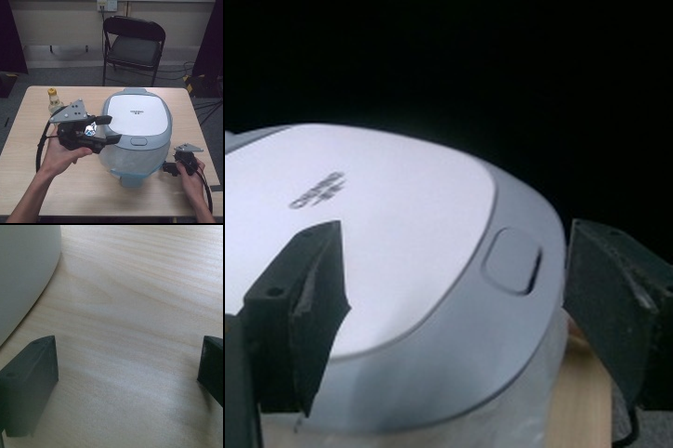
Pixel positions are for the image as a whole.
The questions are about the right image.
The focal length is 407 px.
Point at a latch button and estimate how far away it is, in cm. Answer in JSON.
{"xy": [513, 260], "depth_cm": 17.5}
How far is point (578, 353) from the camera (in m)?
0.445
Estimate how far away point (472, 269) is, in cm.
16.7
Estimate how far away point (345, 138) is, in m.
0.256
